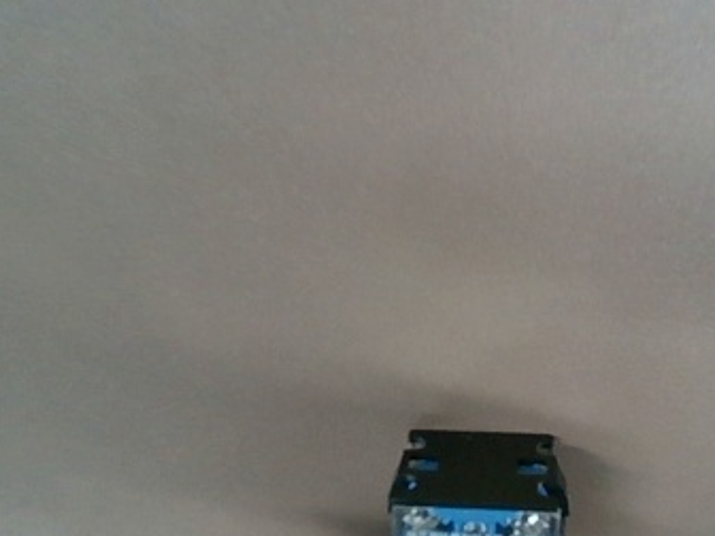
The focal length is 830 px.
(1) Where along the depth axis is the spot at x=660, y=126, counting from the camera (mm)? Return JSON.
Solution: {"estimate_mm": 149}
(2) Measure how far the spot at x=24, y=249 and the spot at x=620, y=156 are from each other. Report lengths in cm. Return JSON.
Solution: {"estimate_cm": 12.4}
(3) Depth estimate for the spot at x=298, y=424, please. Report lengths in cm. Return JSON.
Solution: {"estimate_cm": 18.5}
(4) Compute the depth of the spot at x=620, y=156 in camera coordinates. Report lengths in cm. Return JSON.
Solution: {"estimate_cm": 15.2}
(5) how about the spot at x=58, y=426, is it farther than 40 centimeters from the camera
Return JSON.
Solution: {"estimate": false}
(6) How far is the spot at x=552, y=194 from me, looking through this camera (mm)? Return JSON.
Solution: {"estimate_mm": 157}
